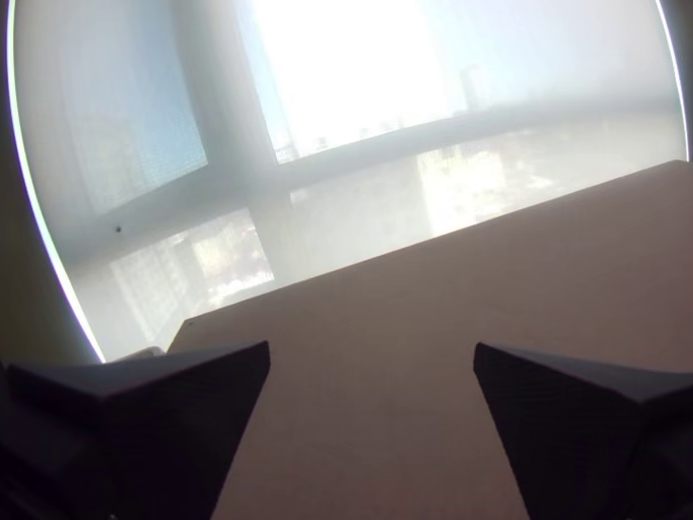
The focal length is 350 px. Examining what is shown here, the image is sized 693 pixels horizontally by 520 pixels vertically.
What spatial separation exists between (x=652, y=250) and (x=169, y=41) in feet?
2.774

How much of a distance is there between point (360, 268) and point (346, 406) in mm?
260

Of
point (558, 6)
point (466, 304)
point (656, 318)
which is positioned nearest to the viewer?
point (656, 318)

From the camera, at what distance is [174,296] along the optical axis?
697 millimetres

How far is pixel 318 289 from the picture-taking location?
1.522 ft

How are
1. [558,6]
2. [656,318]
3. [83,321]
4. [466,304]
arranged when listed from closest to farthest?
[656,318], [466,304], [558,6], [83,321]

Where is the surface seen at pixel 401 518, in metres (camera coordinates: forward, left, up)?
(0.152, -0.027, -0.142)

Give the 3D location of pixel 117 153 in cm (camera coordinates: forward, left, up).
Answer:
(58.0, 47.1, 21.5)

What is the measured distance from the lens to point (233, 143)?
611 millimetres

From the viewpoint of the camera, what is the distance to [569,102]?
0.649m

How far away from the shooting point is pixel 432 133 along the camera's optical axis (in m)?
0.651

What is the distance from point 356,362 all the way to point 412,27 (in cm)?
61.9

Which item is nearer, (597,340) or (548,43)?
(597,340)

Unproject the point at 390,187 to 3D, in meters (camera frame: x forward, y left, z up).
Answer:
(0.678, -0.085, 0.143)

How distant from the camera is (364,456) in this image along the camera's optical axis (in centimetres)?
20.2

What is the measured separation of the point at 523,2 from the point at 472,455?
2.815ft

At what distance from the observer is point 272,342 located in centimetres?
36.9

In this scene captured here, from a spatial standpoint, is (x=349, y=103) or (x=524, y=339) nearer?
(x=524, y=339)

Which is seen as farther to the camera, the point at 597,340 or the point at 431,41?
the point at 431,41

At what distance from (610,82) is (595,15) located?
19.2 cm

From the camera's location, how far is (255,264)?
697 mm

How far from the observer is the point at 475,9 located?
1.840ft

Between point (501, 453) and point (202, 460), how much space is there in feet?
0.576
